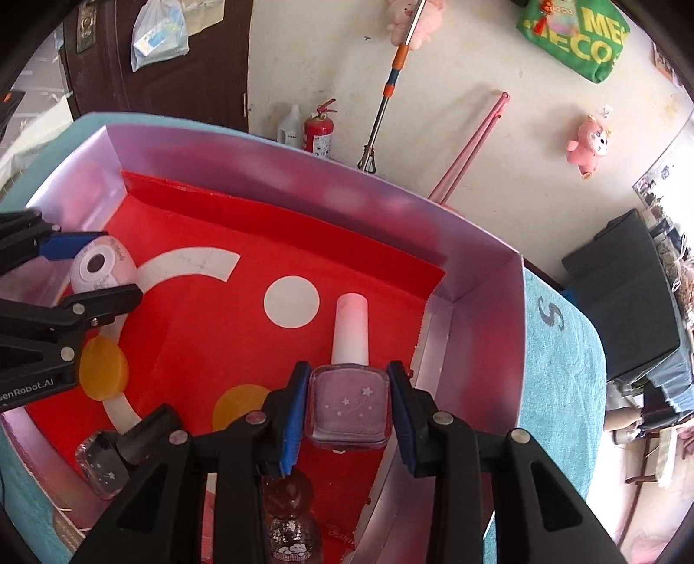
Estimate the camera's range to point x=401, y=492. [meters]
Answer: 0.117 meters
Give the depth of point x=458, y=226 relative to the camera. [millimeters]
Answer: 119 millimeters
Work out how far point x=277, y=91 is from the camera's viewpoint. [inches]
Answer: 35.7 inches
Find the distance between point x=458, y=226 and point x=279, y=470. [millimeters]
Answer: 125 millimeters
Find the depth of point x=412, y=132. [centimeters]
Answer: 90.3 centimeters
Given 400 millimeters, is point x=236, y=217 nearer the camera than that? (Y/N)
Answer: Y
